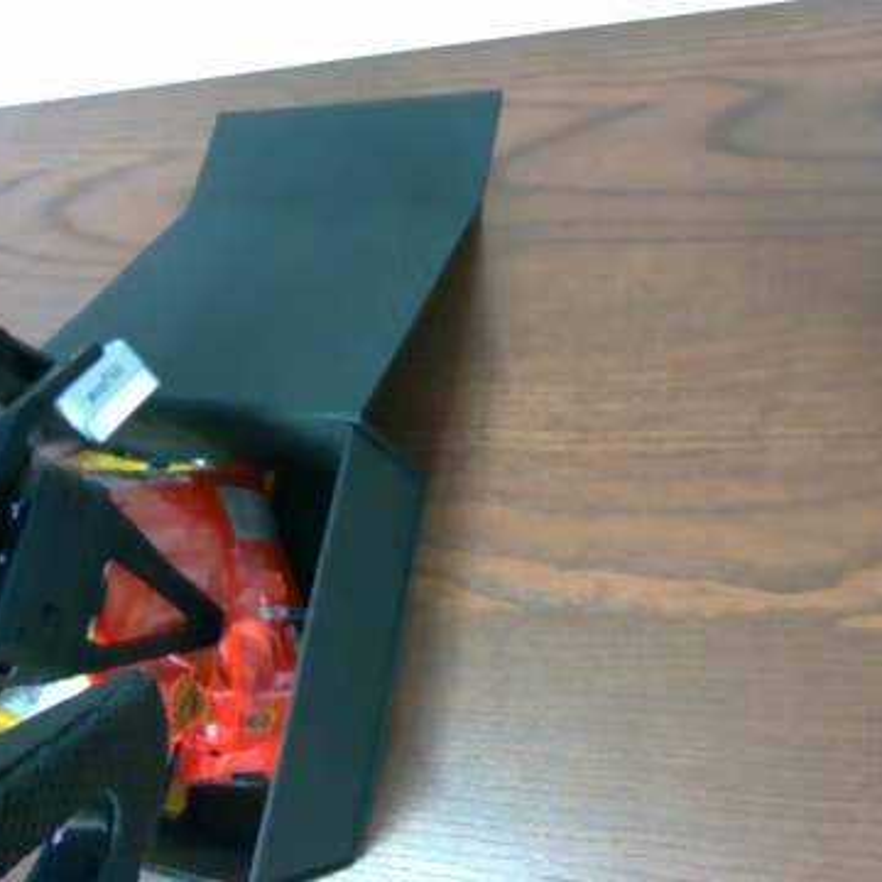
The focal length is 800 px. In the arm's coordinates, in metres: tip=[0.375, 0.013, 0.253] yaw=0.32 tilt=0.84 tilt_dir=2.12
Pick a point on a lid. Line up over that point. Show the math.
Lid: pixel (263, 305)
Going straight down, the gripper lands at: (696, 747)
Error right in the image ≈ -0.198 m
Error up in the image ≈ 0.206 m
Image right, in the arm's axes = (cos(yaw), sin(yaw)) = (cos(0.32), sin(0.32)) = (0.949, 0.315)
Image up, in the arm's axes = (-sin(yaw), cos(yaw)) = (-0.315, 0.949)
Move = error right × image right + error up × image up = -0.198 × (0.949, 0.315) + 0.206 × (-0.315, 0.949) = (-0.253, 0.133) m
Target = tip + move = (0.375, 0.013) + (-0.253, 0.133) = (0.122, 0.146) m
Length of the move = √((-0.253)² + 0.133²) = 0.286 m
Already lined up (within 0.02 m)? 0.286 ≥ 0.02, so no
